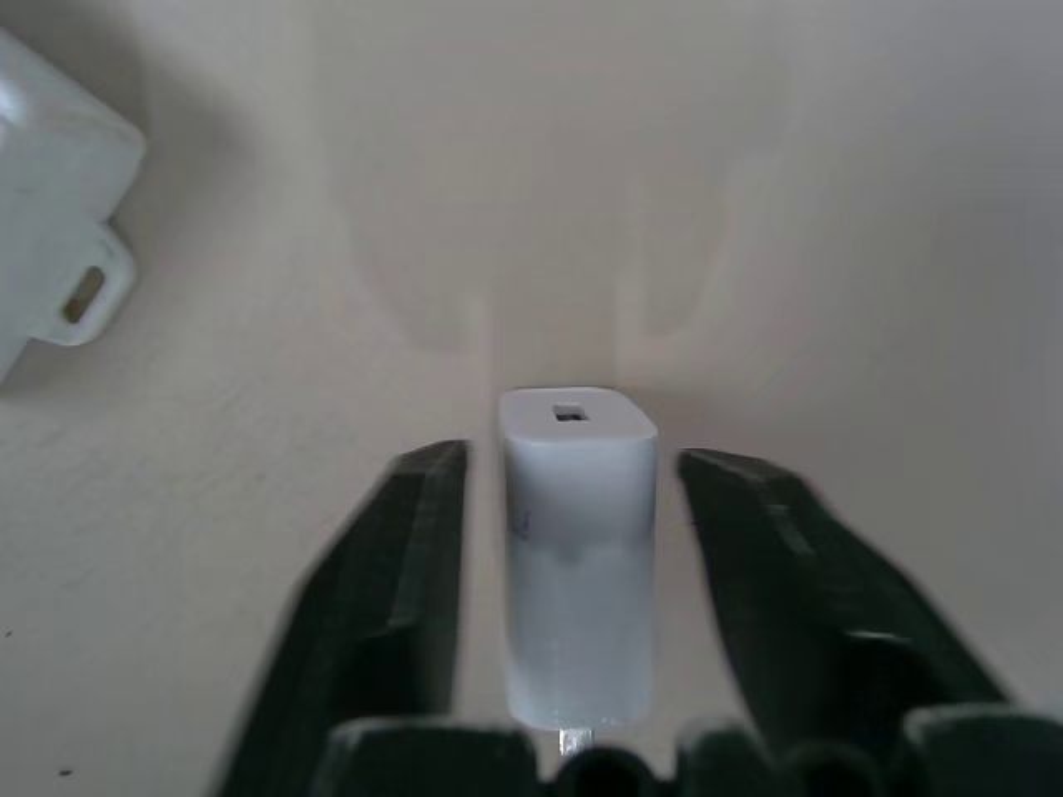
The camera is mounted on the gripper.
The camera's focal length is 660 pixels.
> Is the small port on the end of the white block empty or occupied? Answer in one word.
Empty
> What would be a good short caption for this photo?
A white charger sits between two dark gripper fingers on a pale surface.
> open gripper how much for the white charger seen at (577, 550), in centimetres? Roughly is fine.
2 centimetres
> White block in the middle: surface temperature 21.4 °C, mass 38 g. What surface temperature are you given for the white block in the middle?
The surface temperature given for the white block is 21.4 °C.
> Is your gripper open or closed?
Your gripper is open, with a gap on each side between its fingers and the white object.
